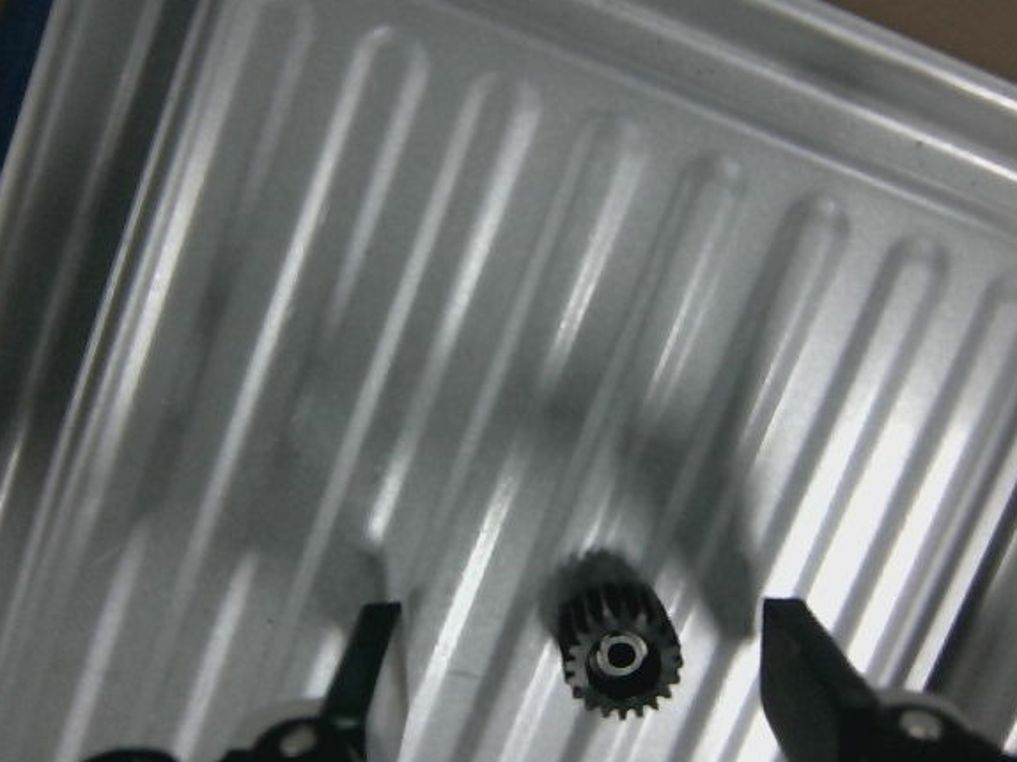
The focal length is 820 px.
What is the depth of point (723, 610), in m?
0.16
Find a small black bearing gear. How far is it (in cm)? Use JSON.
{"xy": [619, 644], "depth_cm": 15.0}
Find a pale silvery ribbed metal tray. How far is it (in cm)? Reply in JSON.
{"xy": [434, 257], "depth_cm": 14.7}
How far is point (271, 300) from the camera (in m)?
0.15
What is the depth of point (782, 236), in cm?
14.9
